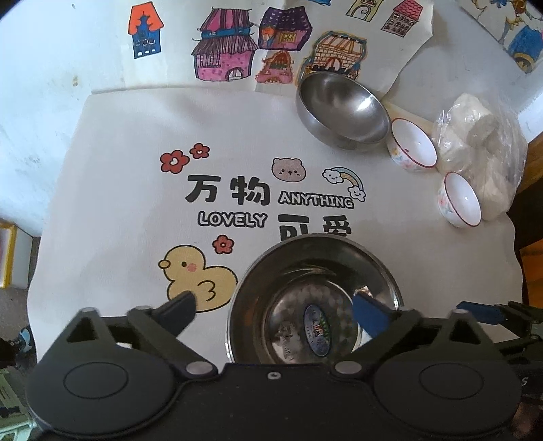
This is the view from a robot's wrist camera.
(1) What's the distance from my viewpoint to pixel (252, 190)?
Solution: about 0.264 m
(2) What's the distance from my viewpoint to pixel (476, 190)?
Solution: about 0.323 m
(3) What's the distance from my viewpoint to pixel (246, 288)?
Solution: about 0.198 m
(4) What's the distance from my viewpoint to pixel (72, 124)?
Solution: about 0.264 m
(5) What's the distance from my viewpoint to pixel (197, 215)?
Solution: about 0.241 m
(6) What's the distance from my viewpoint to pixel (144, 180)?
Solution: about 0.240 m
